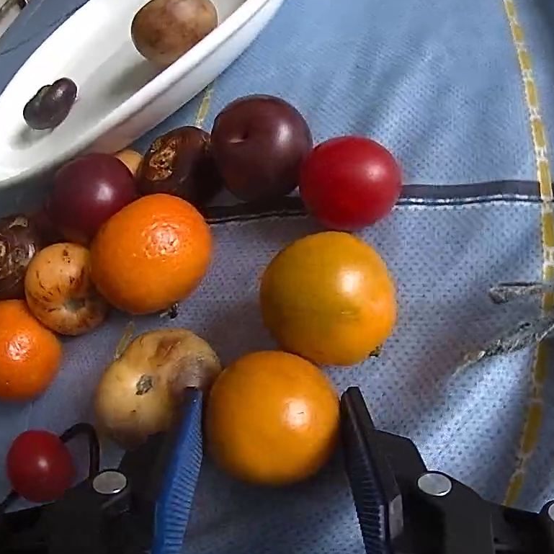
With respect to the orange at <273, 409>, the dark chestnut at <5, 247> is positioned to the left in the frame.
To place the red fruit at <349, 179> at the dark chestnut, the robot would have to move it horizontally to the left in the image.
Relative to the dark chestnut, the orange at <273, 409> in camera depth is closer.
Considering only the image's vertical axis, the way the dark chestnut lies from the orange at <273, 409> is up.
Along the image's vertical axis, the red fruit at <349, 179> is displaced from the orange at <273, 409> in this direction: up.
